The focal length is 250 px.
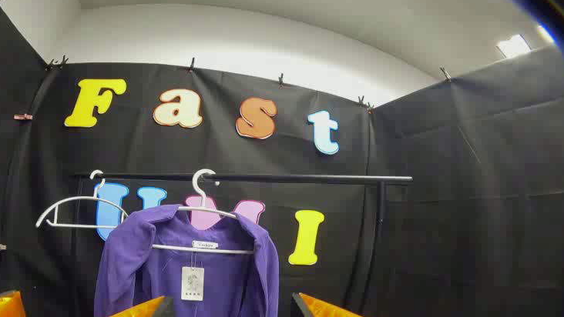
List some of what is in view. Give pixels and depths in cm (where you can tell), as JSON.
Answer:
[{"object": "black rail", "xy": [274, 178], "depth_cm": 48.3}, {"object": "white hanger", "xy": [203, 208]}]

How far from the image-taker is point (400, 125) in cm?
134.5

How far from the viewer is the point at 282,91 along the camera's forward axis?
1349 millimetres

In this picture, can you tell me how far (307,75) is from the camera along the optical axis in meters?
1.77

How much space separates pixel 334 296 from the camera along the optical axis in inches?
44.76

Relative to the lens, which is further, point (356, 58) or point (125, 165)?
point (356, 58)

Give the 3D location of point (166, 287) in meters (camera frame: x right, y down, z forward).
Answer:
(-0.234, 0.310, 0.412)

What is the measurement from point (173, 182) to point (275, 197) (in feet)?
1.54

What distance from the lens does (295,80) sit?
144.9 cm

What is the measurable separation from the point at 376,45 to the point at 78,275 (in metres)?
3.25

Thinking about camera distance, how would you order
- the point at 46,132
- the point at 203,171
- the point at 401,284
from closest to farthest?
the point at 203,171 < the point at 46,132 < the point at 401,284

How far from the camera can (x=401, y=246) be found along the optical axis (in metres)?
1.09

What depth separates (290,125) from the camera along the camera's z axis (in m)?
1.29

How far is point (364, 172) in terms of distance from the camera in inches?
55.10

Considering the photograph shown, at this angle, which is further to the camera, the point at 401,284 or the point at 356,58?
the point at 356,58

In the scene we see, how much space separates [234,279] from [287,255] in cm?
63.1

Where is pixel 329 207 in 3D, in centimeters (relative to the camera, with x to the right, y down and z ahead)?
(25.4, 28.1, 125.0)

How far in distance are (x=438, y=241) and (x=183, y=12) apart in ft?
8.48
